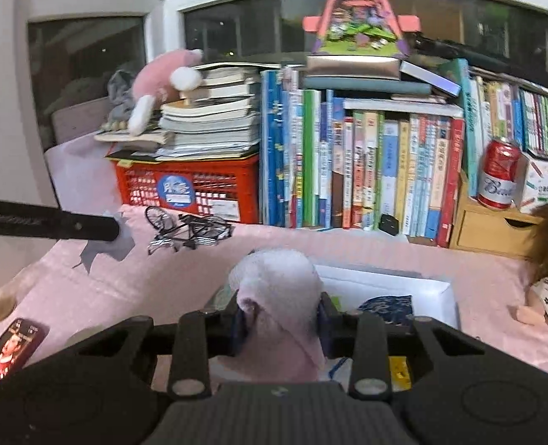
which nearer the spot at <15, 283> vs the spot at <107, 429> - the spot at <107, 429>
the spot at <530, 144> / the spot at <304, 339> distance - 574 mm
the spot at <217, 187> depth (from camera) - 605 mm
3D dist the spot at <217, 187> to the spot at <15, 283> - 461 mm
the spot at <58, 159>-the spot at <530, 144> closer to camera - the spot at <530, 144>
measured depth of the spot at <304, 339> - 112 mm
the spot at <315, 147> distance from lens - 543 mm
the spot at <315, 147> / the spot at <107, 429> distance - 540 mm
